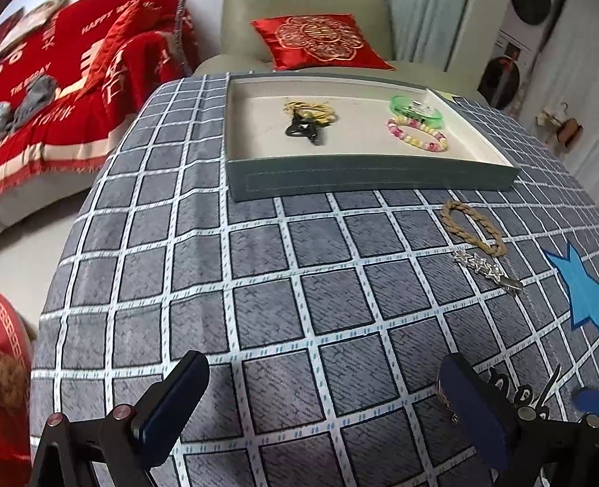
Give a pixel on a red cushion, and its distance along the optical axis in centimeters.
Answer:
(320, 41), 76.3 centimeters

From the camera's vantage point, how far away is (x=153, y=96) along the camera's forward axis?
1.140 feet

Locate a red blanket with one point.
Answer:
(51,102)

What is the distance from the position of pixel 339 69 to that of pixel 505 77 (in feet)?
4.012

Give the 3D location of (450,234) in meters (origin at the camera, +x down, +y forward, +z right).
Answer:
(-0.010, 0.191, 0.116)

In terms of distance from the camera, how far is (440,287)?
6.28 inches

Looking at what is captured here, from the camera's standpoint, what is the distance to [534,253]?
189 mm

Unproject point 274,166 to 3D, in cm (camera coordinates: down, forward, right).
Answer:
(-5.1, 17.8, -1.7)

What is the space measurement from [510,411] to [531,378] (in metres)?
0.115

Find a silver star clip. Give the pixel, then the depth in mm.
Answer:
(488, 269), 167 mm

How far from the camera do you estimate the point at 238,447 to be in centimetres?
9.9

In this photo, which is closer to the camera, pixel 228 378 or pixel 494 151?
pixel 228 378

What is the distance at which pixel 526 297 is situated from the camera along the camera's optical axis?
157mm

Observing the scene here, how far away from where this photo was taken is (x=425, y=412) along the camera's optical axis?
0.110 metres

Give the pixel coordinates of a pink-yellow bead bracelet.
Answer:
(417,134)

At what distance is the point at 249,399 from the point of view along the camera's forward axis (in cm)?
11.5

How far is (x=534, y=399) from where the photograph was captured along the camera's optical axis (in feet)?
0.351

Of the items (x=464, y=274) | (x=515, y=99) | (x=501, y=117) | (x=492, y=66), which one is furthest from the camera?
(x=515, y=99)

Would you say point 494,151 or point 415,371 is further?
point 494,151

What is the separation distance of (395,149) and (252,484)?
0.288 m

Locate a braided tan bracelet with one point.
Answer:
[473,227]

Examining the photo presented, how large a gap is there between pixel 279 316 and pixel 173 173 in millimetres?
161

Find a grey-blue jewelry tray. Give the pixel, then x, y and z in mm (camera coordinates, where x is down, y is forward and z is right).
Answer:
[365,178], at (-50, 203, 49)
